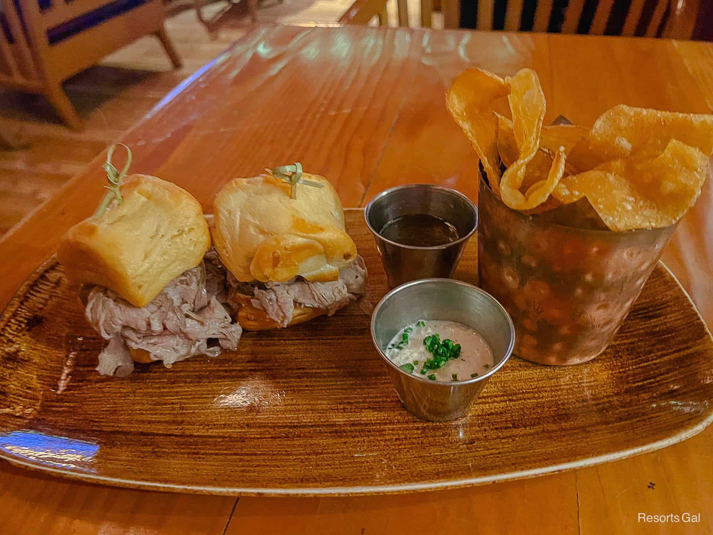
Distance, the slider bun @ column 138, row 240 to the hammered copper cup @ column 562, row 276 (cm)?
18.8 cm.
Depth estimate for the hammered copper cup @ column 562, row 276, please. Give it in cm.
31.4 cm.
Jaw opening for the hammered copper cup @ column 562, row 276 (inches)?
2.9 in.
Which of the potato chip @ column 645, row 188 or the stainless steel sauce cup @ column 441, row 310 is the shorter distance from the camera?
The potato chip.
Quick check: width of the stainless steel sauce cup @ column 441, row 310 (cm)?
6.4 cm.
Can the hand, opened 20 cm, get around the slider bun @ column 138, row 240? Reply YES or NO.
YES.
